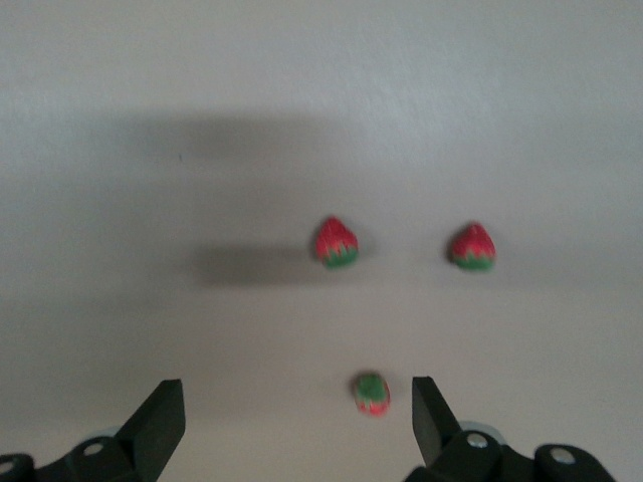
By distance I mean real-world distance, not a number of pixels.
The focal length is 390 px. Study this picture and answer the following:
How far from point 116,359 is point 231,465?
149 mm

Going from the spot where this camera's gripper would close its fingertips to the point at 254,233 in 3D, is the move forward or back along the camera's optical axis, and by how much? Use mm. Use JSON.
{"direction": "forward", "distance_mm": 140}

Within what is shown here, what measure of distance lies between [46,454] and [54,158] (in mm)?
278

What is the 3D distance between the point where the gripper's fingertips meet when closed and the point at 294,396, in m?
0.201

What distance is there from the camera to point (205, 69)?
10.50 inches

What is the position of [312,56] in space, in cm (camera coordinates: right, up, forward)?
(-0.8, 12.8, 26.5)

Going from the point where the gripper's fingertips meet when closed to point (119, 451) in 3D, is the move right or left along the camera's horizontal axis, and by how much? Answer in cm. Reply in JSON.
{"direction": "left", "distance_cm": 4.4}

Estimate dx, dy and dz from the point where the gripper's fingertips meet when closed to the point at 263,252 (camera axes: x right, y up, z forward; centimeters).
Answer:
(-3.7, 5.2, 14.4)

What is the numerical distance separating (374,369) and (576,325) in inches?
6.92

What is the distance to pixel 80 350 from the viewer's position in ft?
1.088

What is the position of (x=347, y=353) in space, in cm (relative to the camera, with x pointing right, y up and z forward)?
(2.0, -9.6, 33.6)

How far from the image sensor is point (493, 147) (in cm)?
28.4

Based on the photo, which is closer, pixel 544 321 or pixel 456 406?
pixel 544 321

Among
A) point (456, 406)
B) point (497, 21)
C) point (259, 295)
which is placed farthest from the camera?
point (456, 406)

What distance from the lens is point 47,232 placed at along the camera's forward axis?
300 mm

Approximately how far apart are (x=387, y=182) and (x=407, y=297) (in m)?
0.098

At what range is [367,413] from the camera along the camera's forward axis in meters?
0.322

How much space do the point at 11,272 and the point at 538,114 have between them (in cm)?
42.2

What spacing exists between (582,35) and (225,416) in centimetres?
41.0

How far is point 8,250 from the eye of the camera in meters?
0.304

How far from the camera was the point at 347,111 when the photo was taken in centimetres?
27.7

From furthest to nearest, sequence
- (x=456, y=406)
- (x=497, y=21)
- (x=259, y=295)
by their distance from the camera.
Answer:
(x=456, y=406) → (x=259, y=295) → (x=497, y=21)

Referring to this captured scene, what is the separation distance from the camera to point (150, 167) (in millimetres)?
287

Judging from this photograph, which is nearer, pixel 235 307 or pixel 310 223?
pixel 310 223

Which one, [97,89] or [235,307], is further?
[235,307]

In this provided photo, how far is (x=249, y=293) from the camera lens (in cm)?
31.8

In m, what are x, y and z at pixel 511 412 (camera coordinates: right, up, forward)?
(0.173, -0.156, 0.355)
